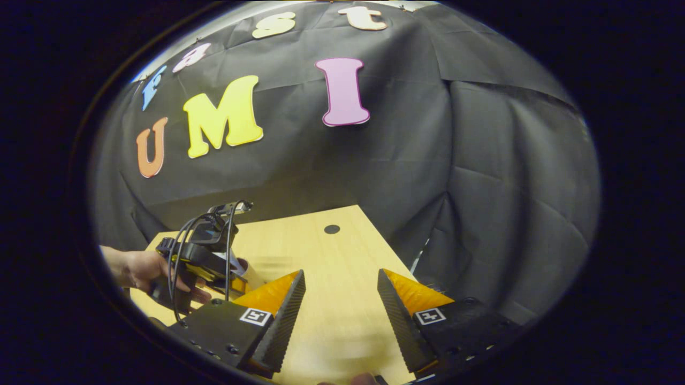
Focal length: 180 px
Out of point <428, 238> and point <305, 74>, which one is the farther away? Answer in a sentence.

I think point <428, 238>.

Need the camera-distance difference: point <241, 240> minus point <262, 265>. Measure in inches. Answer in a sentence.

My estimate is 4.3 inches.

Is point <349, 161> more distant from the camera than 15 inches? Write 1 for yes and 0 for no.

1

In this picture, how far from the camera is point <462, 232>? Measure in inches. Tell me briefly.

Depth: 25.8 inches.

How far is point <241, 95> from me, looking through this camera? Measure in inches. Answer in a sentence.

Point <241, 95> sits about 17.0 inches away.

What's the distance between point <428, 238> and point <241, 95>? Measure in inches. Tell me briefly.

roughly 46.5 inches

